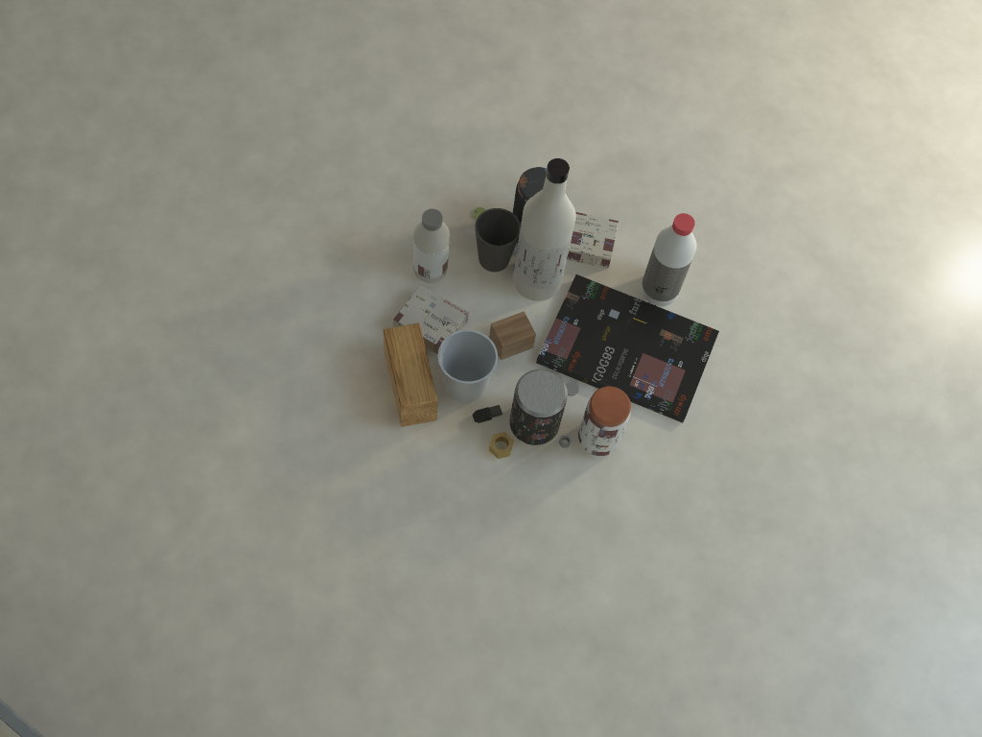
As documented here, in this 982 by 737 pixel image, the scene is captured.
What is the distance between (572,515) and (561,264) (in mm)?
371

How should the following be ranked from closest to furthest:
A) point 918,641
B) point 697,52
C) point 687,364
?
1. point 918,641
2. point 687,364
3. point 697,52

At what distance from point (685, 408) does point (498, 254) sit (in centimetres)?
36.2

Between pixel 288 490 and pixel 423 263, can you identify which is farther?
pixel 423 263

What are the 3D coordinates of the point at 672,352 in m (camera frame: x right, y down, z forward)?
(0.275, -0.024, 1.887)

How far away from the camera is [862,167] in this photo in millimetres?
2078

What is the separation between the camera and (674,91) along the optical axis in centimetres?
212.4

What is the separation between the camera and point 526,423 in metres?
1.760

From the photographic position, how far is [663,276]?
1.862m

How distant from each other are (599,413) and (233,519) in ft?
1.747

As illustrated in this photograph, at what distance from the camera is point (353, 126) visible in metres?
2.052

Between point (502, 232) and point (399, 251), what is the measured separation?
16.4 centimetres

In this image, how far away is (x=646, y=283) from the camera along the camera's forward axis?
1911mm

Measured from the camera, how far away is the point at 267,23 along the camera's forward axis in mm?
2134

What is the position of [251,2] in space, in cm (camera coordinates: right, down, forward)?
(-41.3, -63.1, 215.3)

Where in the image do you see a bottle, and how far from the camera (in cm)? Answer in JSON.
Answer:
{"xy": [545, 236], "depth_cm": 176.2}

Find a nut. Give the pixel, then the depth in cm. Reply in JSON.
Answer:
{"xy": [500, 452], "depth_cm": 179.6}

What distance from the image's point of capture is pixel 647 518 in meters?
1.784

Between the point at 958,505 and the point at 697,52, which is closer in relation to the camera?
the point at 958,505
